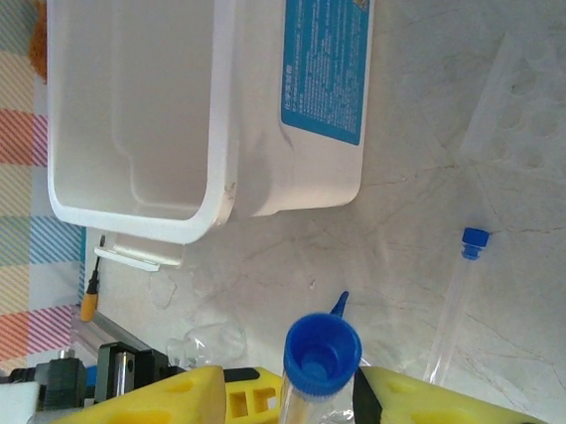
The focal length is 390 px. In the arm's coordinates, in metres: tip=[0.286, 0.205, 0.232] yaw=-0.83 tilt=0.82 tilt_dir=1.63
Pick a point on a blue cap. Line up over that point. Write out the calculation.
Blue cap: pixel (322, 351)
Spot straight below the gripper: (498, 291)
Gap right in the image ≈ 0.011 m (measured parallel to the ground, though from here the point appears left of the landing spot)
Gap up in the image ≈ 0.010 m (measured parallel to the ground, though from here the point appears below the landing spot)
Image right, in the arm's axes = (cos(yaw), sin(yaw)) = (cos(-0.83), sin(-0.83)) = (0.675, -0.738)
Image up, in the arm's axes = (-sin(yaw), cos(yaw)) = (0.738, 0.675)
Move = gap right × image right + gap up × image up = 0.011 × (0.675, -0.738) + 0.010 × (0.738, 0.675) = (0.015, -0.001) m
Target = tip + move = (0.286, 0.205) + (0.015, -0.001) = (0.301, 0.204) m
Length of the move = √(0.015² + (-0.001)²) = 0.015 m
Lined up already (within 0.02 m)? 0.015 < 0.02, so yes
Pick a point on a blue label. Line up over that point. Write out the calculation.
Blue label: pixel (326, 29)
Spot straight below the gripper: (498, 291)
Gap right in the image ≈ -0.081 m
Gap up in the image ≈ 0.176 m
Image right, in the arm's axes = (cos(yaw), sin(yaw)) = (cos(-0.83), sin(-0.83)) = (0.675, -0.738)
Image up, in the arm's axes = (-sin(yaw), cos(yaw)) = (0.738, 0.675)
Move = gap right × image right + gap up × image up = -0.081 × (0.675, -0.738) + 0.176 × (0.738, 0.675) = (0.075, 0.179) m
Target = tip + move = (0.286, 0.205) + (0.075, 0.179) = (0.361, 0.384) m
Length of the move = √(0.075² + 0.179²) = 0.194 m
Lined up already (within 0.02 m)? 0.194 ≥ 0.02, so no
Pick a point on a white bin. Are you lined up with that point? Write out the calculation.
White bin: pixel (174, 138)
Spot straight below the gripper: (498, 291)
Gap right in the image ≈ -0.286 m
Gap up in the image ≈ 0.146 m
Image right, in the arm's axes = (cos(yaw), sin(yaw)) = (cos(-0.83), sin(-0.83)) = (0.675, -0.738)
Image up, in the arm's axes = (-sin(yaw), cos(yaw)) = (0.738, 0.675)
Move = gap right × image right + gap up × image up = -0.286 × (0.675, -0.738) + 0.146 × (0.738, 0.675) = (-0.085, 0.310) m
Target = tip + move = (0.286, 0.205) + (-0.085, 0.310) = (0.201, 0.515) m
Length of the move = √((-0.085)² + 0.310²) = 0.321 m
Lined up (within 0.02 m)? 0.321 ≥ 0.02, so no
